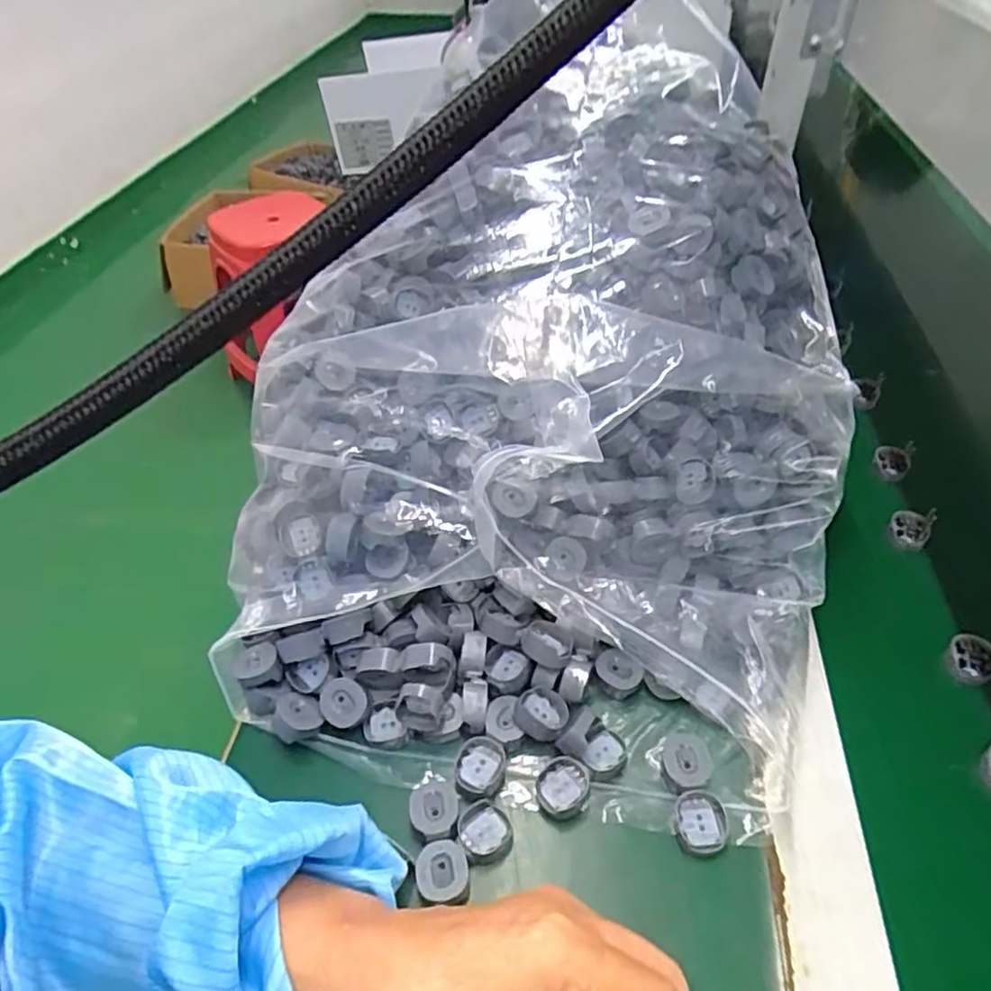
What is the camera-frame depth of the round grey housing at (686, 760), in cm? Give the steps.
Edges: (679, 732), (679, 794)
True size across the view: about 3.3 cm
Apparent size = 794 - 732 = 62 px
Focal length: about 680 px
Depth = focal length * true size / apparent size = 680 * 3.3 / 62 = 36.2 cm
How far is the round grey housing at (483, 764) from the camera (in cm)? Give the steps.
Edges: (479, 735), (479, 798)
True size across the view: about 3.4 cm
Apparent size = 798 - 735 = 63 px
Depth = focal length * true size / apparent size = 680 * 3.4 / 63 = 36.7 cm
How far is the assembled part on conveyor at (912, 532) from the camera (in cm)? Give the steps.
Edges: (888, 523), (935, 523)
True size across the view: about 3.4 cm
Apparent size = 935 - 888 = 47 px
Depth = focal length * true size / apparent size = 680 * 3.4 / 47 = 49.2 cm
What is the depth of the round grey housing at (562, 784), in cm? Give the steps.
Edges: (562, 755), (562, 822)
True size across the view: about 3.5 cm
Apparent size = 822 - 755 = 67 px
Depth = focal length * true size / apparent size = 680 * 3.5 / 67 = 35.5 cm
